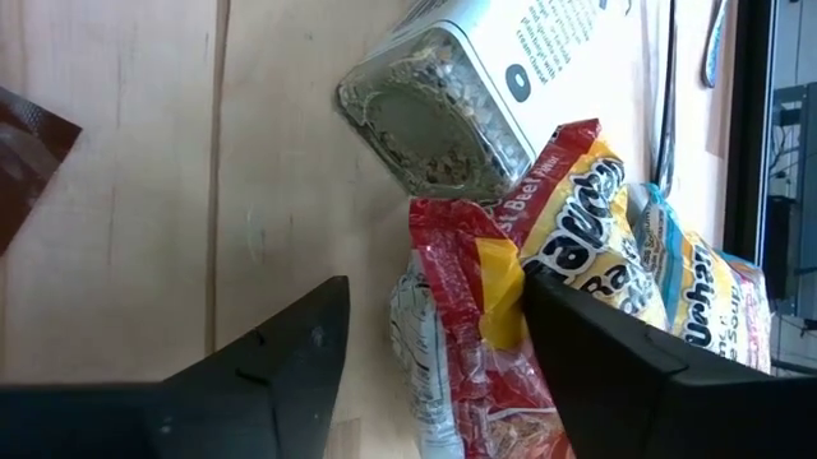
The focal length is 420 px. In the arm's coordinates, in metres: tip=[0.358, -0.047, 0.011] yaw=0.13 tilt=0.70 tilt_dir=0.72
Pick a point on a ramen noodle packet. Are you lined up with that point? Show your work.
Ramen noodle packet: at (710, 282)
Spot straight below the gripper: (447, 298)
Offset right in the picture ≈ 0.153 m
Offset up in the picture ≈ -0.006 m, ignoring height (the point only appears above the landing spot because of the viewpoint)
Picture right, in the arm's axes = (cos(yaw), sin(yaw)) = (cos(0.13), sin(0.13)) = (0.992, 0.130)
Picture up, in the arm's axes = (-sin(yaw), cos(yaw)) = (-0.130, 0.992)
Move = offset right × picture right + offset up × picture up = 0.153 × (0.992, 0.130) + (-0.006) × (-0.130, 0.992) = (0.153, 0.014) m
New position = tip + move = (0.358, -0.047) + (0.153, 0.014) = (0.511, -0.033) m
Length of the move = √(0.153² + 0.014²) = 0.154 m
Lined up (within 0.02 m)? 0.154 ≥ 0.02, so no
